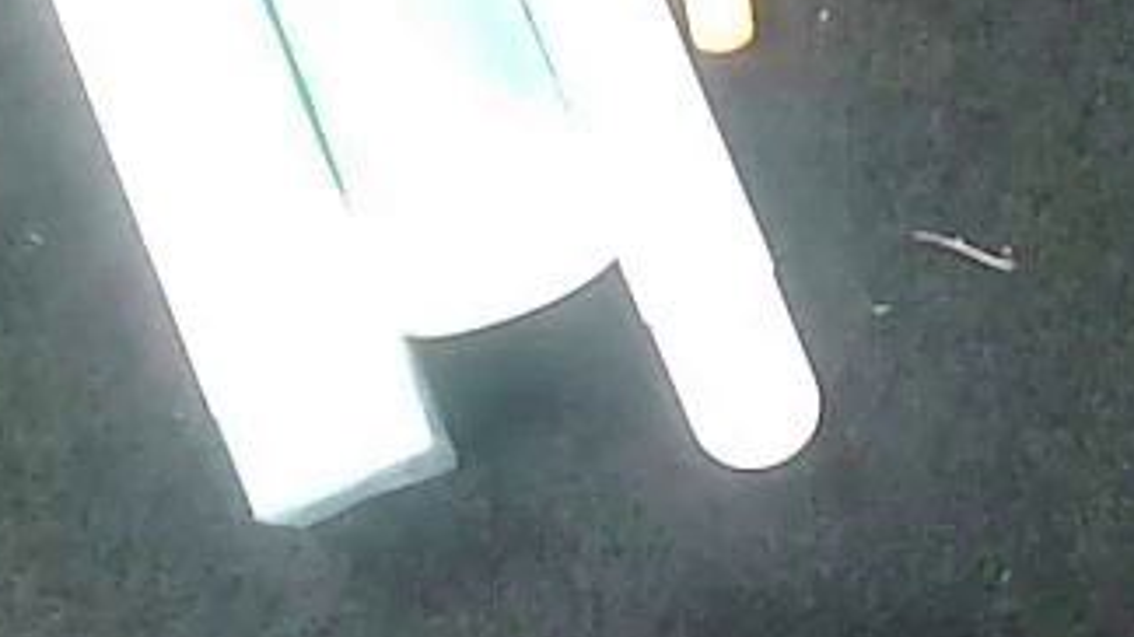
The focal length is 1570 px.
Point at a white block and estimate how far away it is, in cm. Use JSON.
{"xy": [208, 180], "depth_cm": 15.1}
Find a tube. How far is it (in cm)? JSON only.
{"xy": [365, 36], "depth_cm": 15.1}
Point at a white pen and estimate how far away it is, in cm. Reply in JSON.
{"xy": [645, 211], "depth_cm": 14.8}
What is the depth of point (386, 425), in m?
0.150
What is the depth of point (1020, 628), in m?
0.160
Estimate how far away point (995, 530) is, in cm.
16.1
